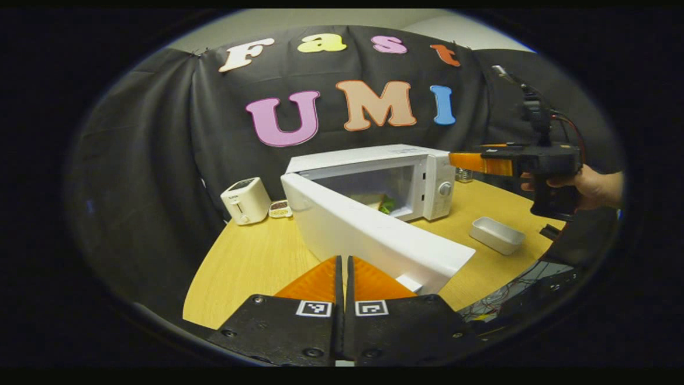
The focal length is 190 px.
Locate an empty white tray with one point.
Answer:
(496, 234)

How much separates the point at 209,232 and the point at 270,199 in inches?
15.54

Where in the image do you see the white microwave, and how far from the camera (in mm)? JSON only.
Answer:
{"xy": [432, 179], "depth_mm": 414}

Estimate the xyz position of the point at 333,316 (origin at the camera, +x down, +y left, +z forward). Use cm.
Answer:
(6.2, 0.4, 6.6)

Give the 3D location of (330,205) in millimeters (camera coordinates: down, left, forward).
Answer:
(16, 12, 200)

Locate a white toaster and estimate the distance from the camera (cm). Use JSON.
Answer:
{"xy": [245, 200], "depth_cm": 59.7}

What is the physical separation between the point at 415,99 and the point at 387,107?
16.0cm

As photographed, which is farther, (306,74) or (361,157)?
(306,74)

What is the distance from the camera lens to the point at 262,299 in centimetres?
7.2

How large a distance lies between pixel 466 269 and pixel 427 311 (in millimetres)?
351

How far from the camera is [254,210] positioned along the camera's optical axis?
629 mm

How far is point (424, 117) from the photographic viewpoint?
76.0cm

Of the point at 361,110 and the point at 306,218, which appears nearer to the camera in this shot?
the point at 306,218

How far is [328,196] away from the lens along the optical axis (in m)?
0.224

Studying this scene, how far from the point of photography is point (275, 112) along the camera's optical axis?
649 mm

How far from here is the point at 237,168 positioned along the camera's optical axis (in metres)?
0.716

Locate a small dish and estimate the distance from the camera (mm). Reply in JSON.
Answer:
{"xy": [280, 209], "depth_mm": 718}

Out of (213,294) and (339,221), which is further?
(213,294)

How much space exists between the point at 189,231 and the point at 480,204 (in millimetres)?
1204

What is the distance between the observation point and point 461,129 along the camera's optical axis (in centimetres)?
78.3

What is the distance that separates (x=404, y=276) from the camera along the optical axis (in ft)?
0.413
